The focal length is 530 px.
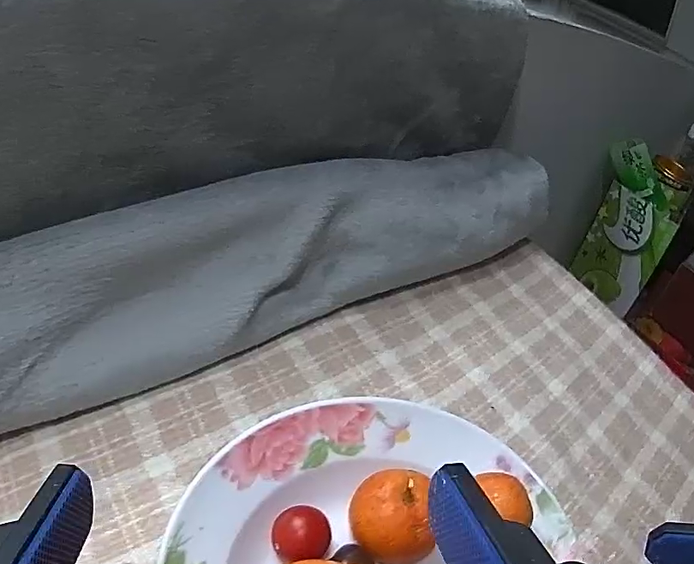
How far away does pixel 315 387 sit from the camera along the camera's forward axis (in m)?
0.28

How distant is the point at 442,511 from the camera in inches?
4.12

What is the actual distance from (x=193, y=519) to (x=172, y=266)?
127 mm

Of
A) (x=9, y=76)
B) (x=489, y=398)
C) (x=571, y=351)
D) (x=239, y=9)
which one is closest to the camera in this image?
(x=9, y=76)

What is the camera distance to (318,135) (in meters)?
0.31

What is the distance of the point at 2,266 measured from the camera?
0.20m

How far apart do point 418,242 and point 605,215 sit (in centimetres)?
47.9

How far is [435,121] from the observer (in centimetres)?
36.6

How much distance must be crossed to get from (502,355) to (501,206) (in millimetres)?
119

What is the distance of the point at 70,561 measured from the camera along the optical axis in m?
0.09

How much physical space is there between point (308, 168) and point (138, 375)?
5.92 inches

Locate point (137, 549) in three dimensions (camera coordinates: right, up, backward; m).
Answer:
(-0.085, -0.112, -0.188)

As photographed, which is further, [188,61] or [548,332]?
[548,332]

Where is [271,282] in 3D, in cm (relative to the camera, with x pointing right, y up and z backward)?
(-4.1, 0.0, -28.3)

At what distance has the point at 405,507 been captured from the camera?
0.636 feet

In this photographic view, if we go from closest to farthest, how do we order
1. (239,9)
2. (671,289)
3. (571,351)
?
(239,9), (571,351), (671,289)

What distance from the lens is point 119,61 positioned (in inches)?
7.94

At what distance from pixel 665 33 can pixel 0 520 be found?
2.03m

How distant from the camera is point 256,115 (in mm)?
269

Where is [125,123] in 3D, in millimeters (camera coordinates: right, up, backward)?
(-100, 76, -222)

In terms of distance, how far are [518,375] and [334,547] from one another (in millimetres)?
172

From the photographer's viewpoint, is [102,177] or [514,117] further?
[514,117]

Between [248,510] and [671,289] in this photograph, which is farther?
[671,289]
